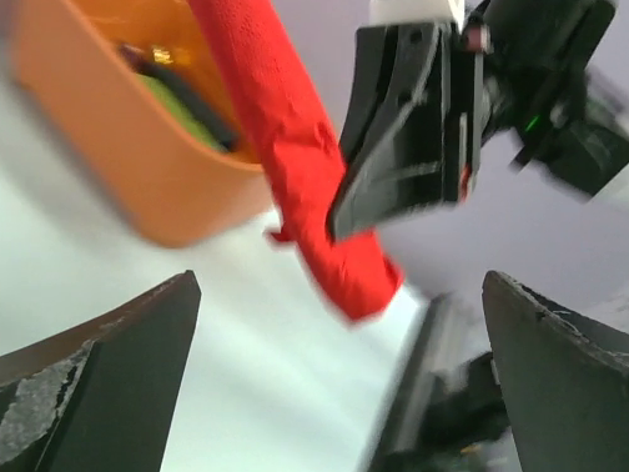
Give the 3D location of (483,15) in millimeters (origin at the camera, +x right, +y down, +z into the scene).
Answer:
(109, -142, 303)

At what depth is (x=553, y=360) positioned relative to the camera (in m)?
0.098

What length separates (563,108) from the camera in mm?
315

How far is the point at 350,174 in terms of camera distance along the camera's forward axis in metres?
0.243

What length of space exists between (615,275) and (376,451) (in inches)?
19.87

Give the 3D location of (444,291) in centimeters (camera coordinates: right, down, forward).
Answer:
(24.7, 10.5, 91.0)

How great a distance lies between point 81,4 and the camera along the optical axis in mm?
640

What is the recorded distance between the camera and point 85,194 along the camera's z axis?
57.0 cm

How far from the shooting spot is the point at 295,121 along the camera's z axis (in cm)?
22.1

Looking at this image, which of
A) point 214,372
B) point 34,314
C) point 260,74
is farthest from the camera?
point 214,372

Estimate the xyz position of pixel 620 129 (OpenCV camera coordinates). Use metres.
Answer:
(0.211, -0.074, 0.320)

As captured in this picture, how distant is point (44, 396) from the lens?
0.077 m

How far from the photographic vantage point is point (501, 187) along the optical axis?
0.783 m

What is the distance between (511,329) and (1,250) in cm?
49.0

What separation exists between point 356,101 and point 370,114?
0.014 m

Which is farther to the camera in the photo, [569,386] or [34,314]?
[34,314]

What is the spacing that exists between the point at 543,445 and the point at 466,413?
0.534m

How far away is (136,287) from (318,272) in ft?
1.151

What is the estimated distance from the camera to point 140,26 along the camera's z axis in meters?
0.736

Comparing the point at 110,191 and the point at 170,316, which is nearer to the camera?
the point at 170,316

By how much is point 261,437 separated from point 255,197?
0.872ft

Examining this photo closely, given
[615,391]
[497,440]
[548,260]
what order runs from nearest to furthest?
[615,391]
[497,440]
[548,260]

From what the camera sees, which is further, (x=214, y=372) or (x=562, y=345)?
(x=214, y=372)
